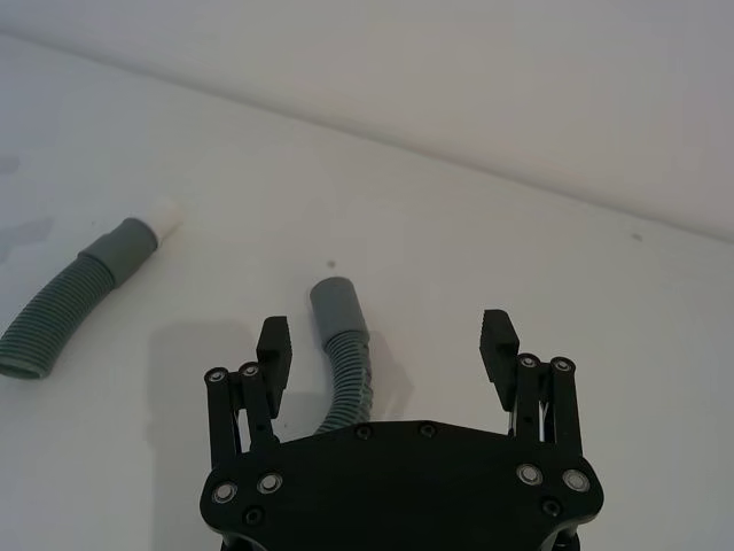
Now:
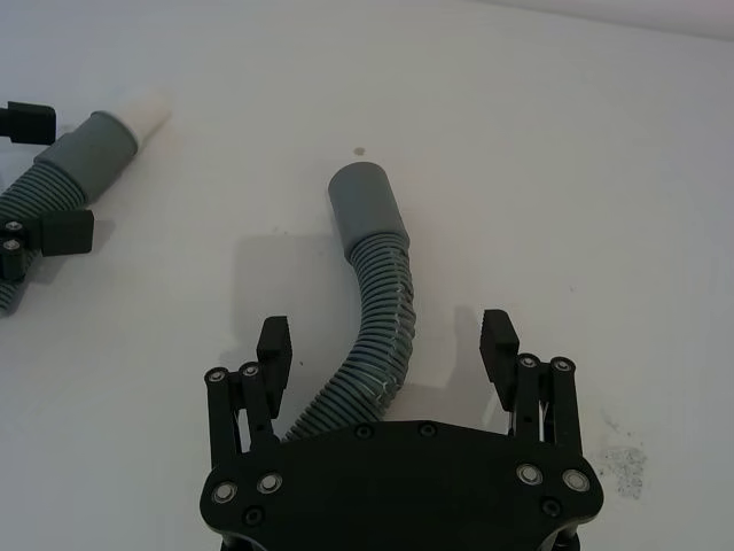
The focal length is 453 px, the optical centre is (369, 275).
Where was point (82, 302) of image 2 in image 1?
[103, 373]
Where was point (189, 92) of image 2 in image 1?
[198, 208]
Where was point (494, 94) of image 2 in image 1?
[430, 233]
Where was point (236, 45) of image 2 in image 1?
[237, 174]
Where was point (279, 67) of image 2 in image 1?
[270, 195]
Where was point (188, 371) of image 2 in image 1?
[191, 434]
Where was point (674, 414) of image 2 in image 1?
hidden
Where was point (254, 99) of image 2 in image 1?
[249, 219]
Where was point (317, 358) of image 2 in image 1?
[292, 427]
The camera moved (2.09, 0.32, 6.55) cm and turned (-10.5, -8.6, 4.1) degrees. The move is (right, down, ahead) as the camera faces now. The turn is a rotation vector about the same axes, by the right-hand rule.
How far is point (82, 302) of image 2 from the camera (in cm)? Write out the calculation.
Match in image 1: (103, 373)
Lens distortion: small
Corrected for the turn = (103, 373) rotated by (10.5, 8.6, -4.1) degrees = (197, 299)
Disparity in x = 197 - 82 = 115 px
Pixels from centre = 197 - 369 = -172 px
Depth = (focal length × move right - pixels from centre × move ahead) / disparity = (453 × 2.09 - (-172) × 6.55) / 115 = (946.77 - (-1126.6)) / 115 = 2073.37 / 115 = 18.0 cm
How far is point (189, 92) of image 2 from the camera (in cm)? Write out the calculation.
Match in image 1: (198, 208)
Lens distortion: small
Corrected for the turn = (198, 208) rotated by (10.5, 8.6, -4.1) degrees = (260, 135)
Disparity in x = 260 - 189 = 71 px
Pixels from centre = 260 - 369 = -109 px
Depth = (focal length × move right - pixels from centre × move ahead) / disparity = (453 × 2.09 - (-109) × 6.55) / 71 = (946.77 - (-713.95)) / 71 = 1660.72 / 71 = 23.4 cm
